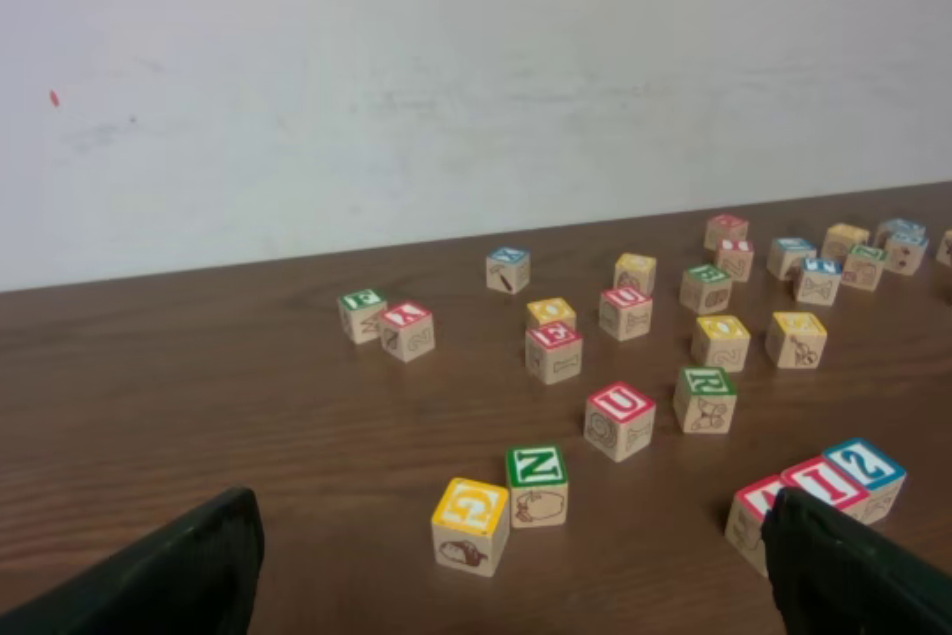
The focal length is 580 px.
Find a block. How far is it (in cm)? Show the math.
Pixel: (471, 526)
Endpoints: (460, 568), (481, 484)
Apparent size = √((481 - 460)² + (568 - 484)²) = 87 px
True size ≈ 4.0 cm
Distance from the camera = focal length × true size / apparent size = 580 × 4.0 / 87 = 26.7 cm
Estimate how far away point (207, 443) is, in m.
0.35
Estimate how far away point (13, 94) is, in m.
0.47
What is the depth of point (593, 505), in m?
0.31
